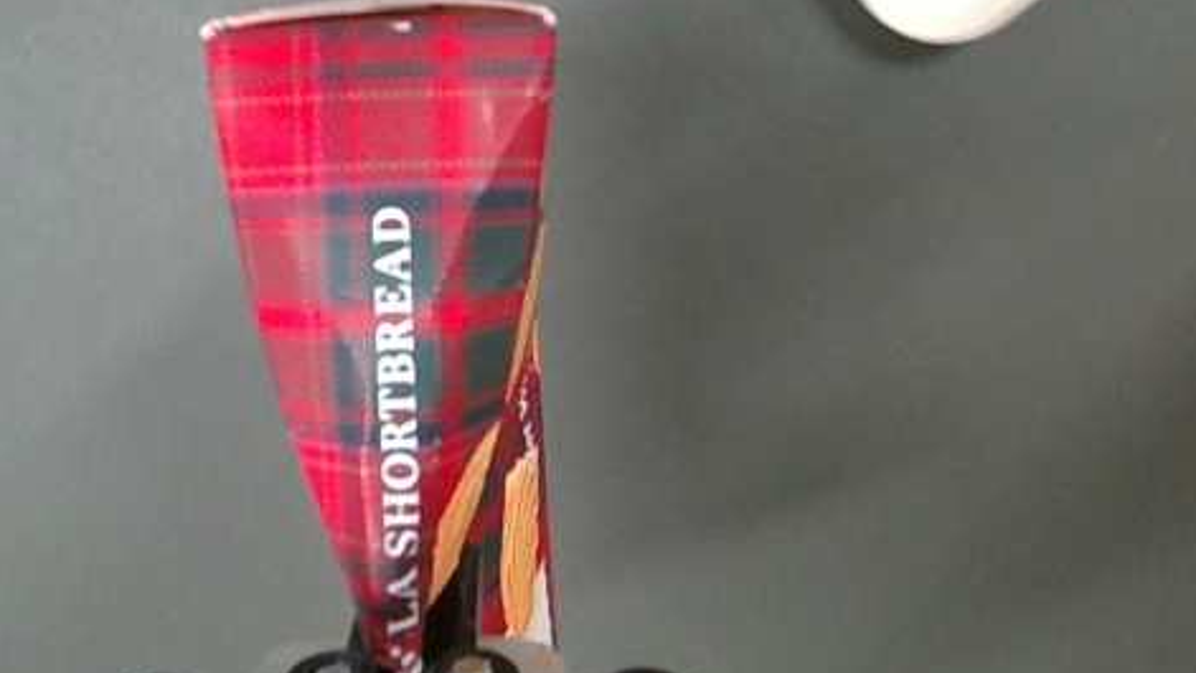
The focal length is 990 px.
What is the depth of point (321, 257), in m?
0.118
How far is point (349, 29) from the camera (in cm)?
11.3
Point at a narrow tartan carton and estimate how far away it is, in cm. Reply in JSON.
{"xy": [384, 125], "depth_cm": 11.5}
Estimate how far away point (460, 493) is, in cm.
12.7
